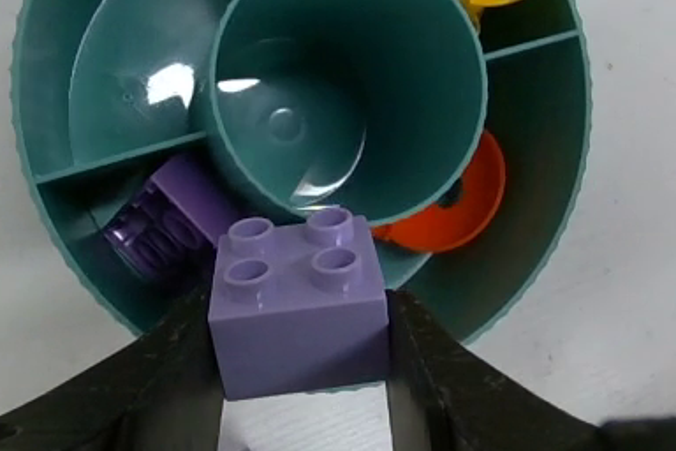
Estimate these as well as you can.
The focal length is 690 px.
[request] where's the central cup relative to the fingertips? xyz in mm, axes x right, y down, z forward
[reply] (10, -66, 79)
